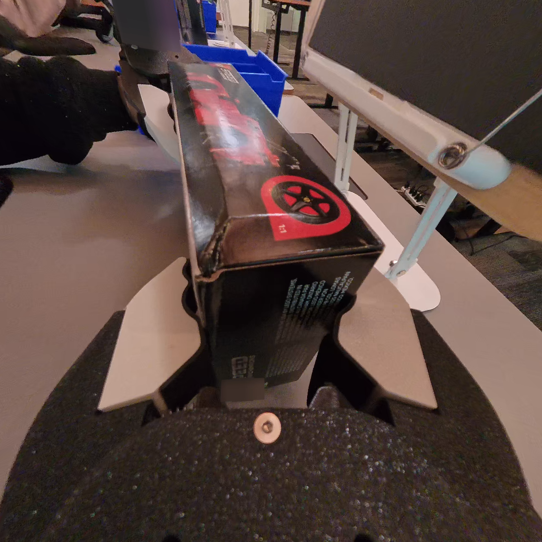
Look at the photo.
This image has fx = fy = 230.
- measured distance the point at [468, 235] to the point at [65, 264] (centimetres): 197.6
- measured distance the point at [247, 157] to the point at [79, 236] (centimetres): 26.7
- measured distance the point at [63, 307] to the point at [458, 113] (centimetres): 32.0
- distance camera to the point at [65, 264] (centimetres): 23.6
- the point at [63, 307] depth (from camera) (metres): 0.208
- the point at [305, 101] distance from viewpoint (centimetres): 300.7
